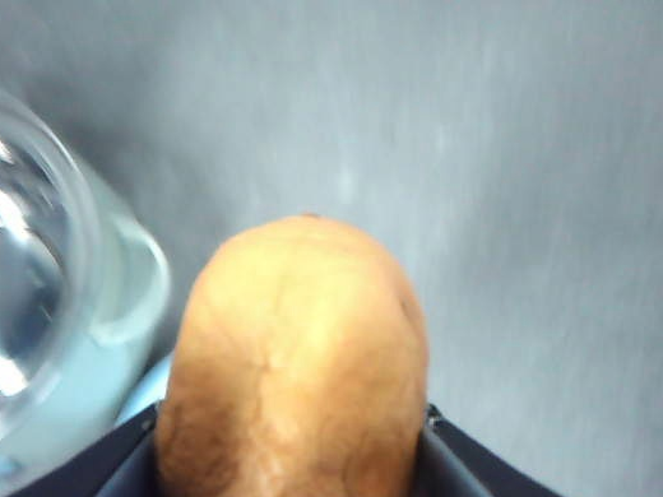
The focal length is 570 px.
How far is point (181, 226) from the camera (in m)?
0.45
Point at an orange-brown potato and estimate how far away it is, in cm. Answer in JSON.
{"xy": [290, 408], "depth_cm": 9.1}
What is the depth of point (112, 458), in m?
0.10
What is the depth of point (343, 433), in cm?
9.3
